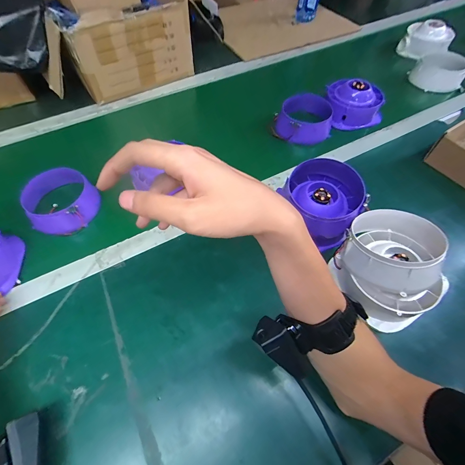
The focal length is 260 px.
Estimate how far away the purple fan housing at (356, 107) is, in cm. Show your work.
Edges: (326, 98), (385, 98)
Actual size ≈ 14.3 cm
Apparent size = 385 - 326 = 59 px
Depth = focal length · actual size / apparent size = 260 · 14.3 / 59 = 63.0 cm
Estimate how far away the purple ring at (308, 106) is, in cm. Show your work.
Edges: (274, 119), (332, 119)
Actual size ≈ 13.8 cm
Apparent size = 332 - 274 = 58 px
Depth = focal length · actual size / apparent size = 260 · 13.8 / 58 = 61.9 cm
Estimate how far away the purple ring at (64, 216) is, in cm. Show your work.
Edges: (19, 200), (101, 200)
Actual size ≈ 15.3 cm
Apparent size = 101 - 19 = 82 px
Depth = focal length · actual size / apparent size = 260 · 15.3 / 82 = 48.5 cm
